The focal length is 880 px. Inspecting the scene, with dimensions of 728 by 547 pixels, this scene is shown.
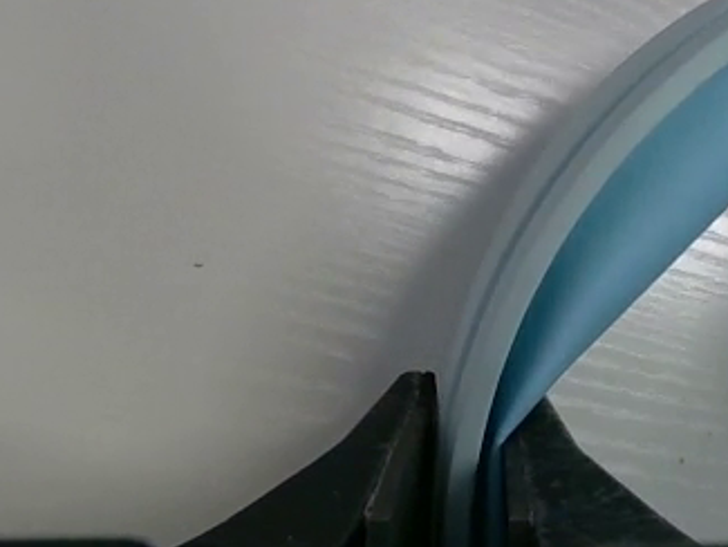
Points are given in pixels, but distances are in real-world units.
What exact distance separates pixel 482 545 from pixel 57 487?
75mm

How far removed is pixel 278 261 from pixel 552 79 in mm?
62

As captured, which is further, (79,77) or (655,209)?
(79,77)

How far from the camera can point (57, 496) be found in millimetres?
150

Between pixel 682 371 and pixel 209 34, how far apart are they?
10.8 centimetres

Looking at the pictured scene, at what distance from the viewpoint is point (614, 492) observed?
0.090m

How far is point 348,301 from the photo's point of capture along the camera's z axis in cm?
15.8

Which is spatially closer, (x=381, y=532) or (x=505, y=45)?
(x=381, y=532)

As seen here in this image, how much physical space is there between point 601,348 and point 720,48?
72 mm

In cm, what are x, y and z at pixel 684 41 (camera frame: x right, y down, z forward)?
(4.3, -3.1, 11.2)

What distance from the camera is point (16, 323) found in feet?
0.496

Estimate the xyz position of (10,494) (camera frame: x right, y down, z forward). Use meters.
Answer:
(-0.056, 0.035, 0.149)

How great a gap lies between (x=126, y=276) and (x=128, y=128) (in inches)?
0.98

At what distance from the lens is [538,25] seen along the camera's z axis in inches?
6.59

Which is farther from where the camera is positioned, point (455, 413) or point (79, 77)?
point (79, 77)

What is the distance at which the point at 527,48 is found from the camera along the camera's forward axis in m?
0.167

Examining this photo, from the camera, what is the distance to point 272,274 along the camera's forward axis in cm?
15.7

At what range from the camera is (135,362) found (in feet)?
0.502

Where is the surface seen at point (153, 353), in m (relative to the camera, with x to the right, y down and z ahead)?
(-0.035, 0.013, 0.153)

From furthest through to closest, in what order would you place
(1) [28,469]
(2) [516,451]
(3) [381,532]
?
(1) [28,469] → (2) [516,451] → (3) [381,532]

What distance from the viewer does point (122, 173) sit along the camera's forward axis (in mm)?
155

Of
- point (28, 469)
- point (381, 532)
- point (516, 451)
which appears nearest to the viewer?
point (381, 532)
